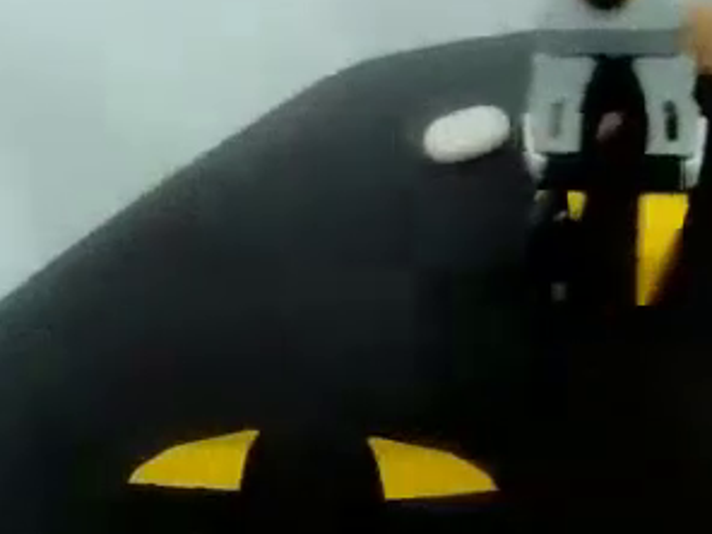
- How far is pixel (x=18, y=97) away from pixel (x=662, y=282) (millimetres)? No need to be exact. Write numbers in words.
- Six hundred eleven millimetres.
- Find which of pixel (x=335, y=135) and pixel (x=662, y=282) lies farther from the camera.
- Pixel (x=335, y=135).
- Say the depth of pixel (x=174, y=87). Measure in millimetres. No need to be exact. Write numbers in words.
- Six hundred eleven millimetres.
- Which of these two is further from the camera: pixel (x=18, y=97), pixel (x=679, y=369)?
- Pixel (x=18, y=97).
